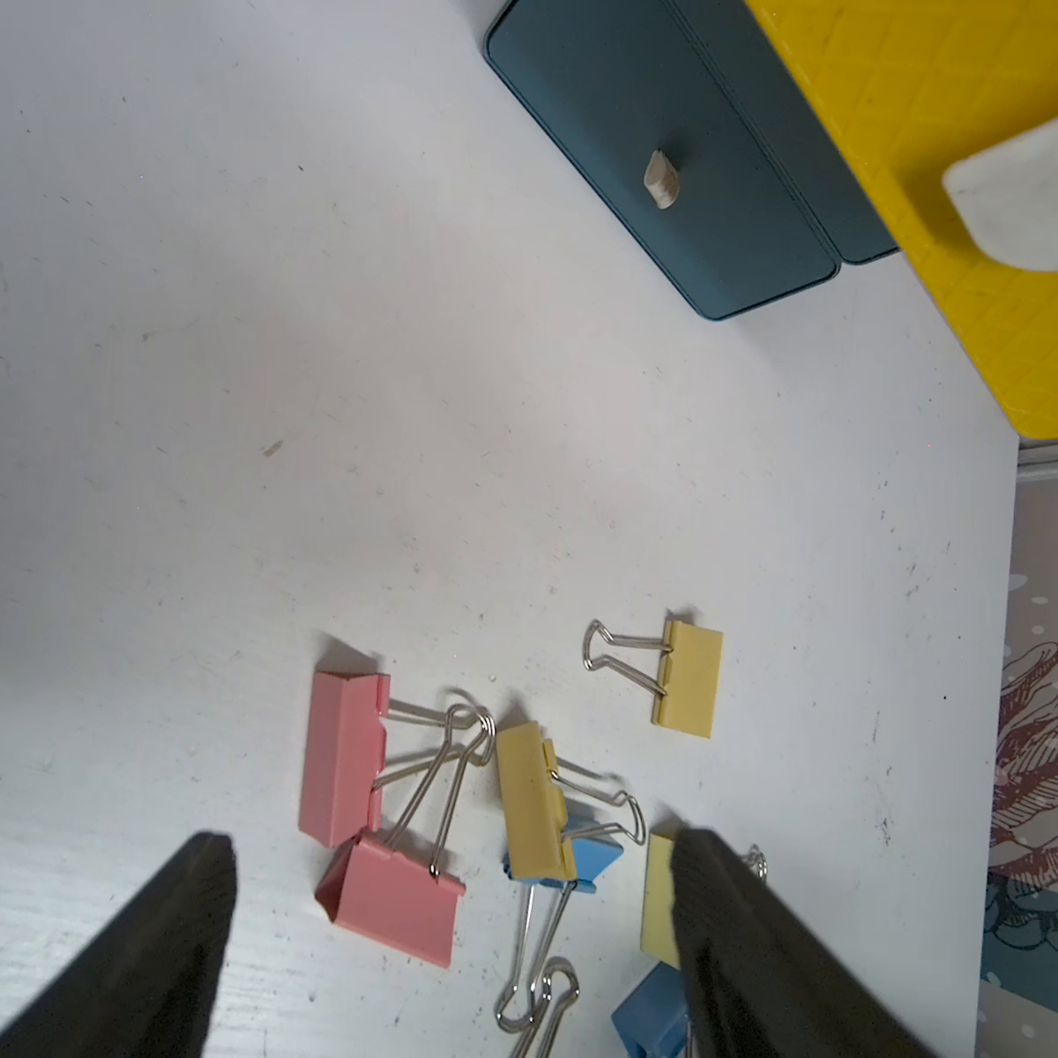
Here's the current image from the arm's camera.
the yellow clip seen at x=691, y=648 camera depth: 30.8cm.
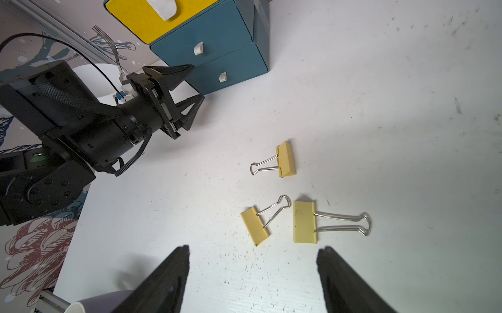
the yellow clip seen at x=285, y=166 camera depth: 28.4cm.
